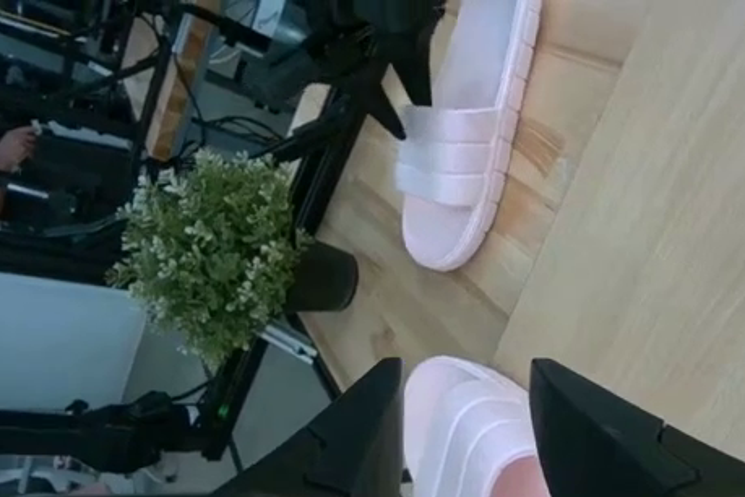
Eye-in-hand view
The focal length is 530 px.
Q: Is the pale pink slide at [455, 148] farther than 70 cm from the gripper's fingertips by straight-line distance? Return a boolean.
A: False
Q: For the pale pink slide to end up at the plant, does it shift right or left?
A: Left.
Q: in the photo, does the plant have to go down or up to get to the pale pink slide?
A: Up.
